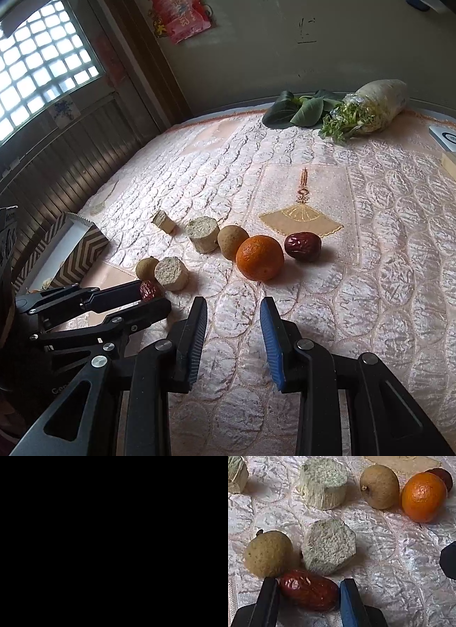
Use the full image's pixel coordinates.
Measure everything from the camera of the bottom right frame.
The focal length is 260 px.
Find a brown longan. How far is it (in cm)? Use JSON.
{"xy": [268, 553], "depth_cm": 12.0}
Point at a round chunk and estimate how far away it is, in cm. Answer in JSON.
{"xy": [322, 489], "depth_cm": 15.0}
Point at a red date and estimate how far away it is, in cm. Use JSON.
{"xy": [308, 589], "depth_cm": 11.8}
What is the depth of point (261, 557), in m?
0.119
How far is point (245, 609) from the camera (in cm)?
9.9
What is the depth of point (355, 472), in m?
0.186
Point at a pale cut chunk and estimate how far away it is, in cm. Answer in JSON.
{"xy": [329, 546], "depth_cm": 12.8}
